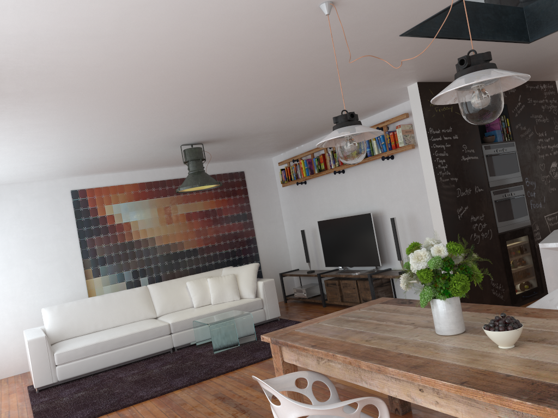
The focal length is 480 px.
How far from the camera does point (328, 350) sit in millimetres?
2258

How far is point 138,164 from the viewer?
22.2 ft

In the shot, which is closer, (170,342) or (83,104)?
(83,104)

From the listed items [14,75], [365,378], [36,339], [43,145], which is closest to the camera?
[365,378]

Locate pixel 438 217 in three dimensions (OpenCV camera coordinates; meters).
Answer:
(1.61, 0.08, 4.86)

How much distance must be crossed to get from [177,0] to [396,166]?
13.7 ft

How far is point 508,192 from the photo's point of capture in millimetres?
5359

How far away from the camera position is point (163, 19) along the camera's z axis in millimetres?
2502

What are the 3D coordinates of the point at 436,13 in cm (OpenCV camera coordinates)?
(101, -125, 309)

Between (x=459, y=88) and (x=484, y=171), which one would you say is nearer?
(x=459, y=88)

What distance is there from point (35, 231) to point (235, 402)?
166 inches

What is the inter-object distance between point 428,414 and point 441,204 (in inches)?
91.3

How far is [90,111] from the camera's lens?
3892 mm

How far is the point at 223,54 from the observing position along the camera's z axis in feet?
10.3

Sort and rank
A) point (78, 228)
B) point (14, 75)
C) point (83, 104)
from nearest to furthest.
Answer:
1. point (14, 75)
2. point (83, 104)
3. point (78, 228)

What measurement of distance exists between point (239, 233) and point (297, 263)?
45.1 inches

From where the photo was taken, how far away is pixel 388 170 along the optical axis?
20.1 feet

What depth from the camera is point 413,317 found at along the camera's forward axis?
2.60 m

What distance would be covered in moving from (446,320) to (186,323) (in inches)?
173

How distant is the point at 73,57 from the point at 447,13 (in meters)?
2.65

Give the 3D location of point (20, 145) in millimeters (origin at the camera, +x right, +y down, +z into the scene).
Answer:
(-2434, -603, 4550)

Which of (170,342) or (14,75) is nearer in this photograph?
(14,75)

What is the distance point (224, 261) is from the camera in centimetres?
789
